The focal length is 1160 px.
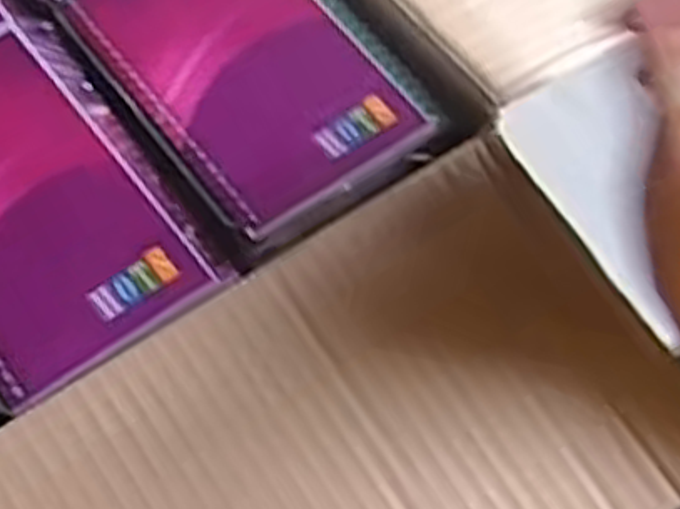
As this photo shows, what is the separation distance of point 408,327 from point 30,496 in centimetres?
13.3

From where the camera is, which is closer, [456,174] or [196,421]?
[196,421]

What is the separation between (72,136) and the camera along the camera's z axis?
0.412 meters

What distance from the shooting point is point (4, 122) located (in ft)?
1.360

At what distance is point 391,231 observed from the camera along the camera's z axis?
40.0cm

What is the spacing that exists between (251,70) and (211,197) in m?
0.054

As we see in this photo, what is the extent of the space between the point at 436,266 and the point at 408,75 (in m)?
0.080

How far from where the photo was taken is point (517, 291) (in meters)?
0.396

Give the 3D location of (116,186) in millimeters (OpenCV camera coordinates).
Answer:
(-78, -24, 405)

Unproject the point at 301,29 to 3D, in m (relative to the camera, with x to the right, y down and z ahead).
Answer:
(-0.015, -0.085, 0.439)

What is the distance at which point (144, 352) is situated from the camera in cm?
37.4

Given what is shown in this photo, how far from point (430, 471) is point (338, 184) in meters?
0.104

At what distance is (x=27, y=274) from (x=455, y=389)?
148 millimetres

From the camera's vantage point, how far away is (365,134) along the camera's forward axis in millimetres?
418

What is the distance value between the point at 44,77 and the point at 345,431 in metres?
0.172

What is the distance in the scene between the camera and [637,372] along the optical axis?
1.280ft

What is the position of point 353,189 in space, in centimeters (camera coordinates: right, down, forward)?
(0.4, -2.3, 40.8)

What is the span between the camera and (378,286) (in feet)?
1.285

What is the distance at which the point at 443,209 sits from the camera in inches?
15.87
